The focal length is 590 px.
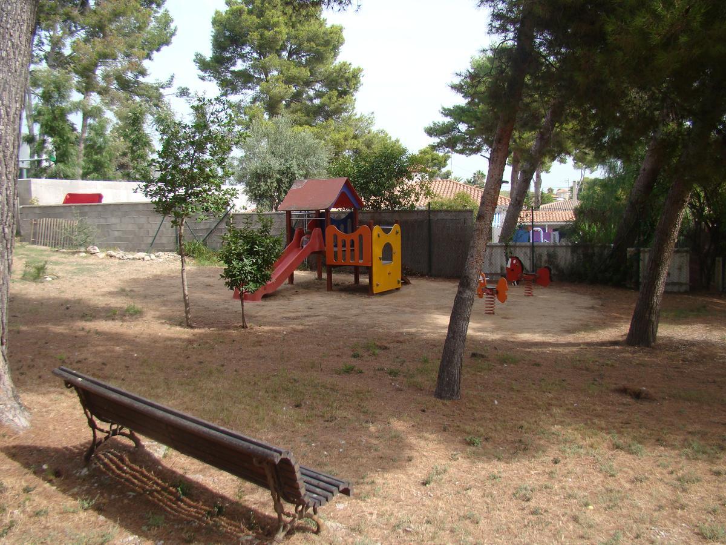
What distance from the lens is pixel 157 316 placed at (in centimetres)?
1023

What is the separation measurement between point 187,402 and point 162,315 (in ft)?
16.6

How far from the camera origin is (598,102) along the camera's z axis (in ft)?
23.0

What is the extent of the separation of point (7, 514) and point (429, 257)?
14.7 metres

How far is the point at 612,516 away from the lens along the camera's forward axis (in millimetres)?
3736

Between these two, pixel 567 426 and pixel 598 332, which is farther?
pixel 598 332

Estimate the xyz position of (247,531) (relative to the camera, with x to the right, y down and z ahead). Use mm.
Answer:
(-662, 1481, 3398)

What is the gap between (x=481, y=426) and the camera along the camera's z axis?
5.44 m

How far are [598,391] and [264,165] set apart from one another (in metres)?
16.9

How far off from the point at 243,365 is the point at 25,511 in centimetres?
394

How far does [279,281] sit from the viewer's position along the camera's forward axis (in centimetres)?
1310

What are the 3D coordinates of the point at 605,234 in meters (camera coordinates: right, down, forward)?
(6.59, -1.03, 16.17)

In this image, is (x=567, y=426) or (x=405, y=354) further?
(x=405, y=354)

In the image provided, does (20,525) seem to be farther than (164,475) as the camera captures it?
No

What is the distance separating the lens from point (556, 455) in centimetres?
479

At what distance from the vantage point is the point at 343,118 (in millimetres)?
35344

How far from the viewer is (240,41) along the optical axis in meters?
33.0

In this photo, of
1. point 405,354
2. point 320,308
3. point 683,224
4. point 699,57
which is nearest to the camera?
point 699,57

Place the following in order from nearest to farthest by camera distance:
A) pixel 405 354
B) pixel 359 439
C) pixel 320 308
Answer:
1. pixel 359 439
2. pixel 405 354
3. pixel 320 308

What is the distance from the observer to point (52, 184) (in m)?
23.2

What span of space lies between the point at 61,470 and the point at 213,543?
1359 mm

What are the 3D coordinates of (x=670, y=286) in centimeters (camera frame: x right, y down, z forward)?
(742, 34, 1434)

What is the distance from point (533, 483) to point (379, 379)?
9.04ft
